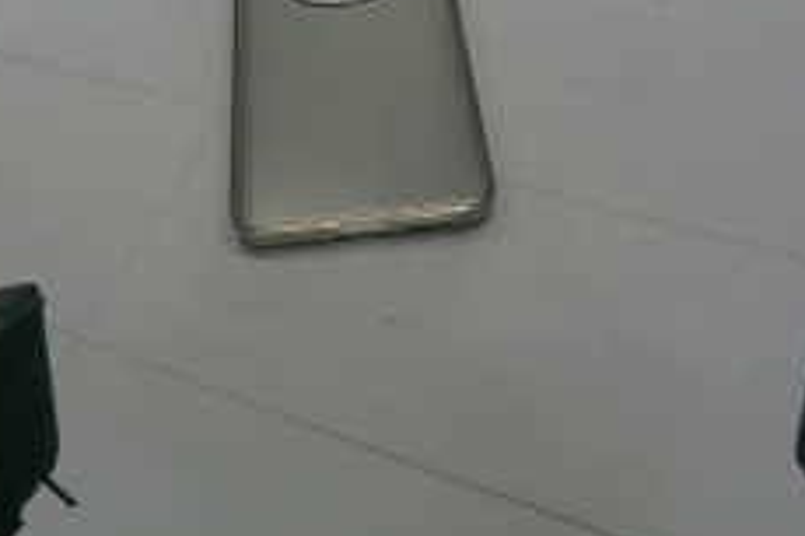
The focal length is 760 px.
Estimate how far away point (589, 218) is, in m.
0.226
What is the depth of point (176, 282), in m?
0.227
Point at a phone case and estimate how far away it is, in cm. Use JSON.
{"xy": [362, 159], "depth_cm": 24.5}
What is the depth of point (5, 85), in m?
0.279
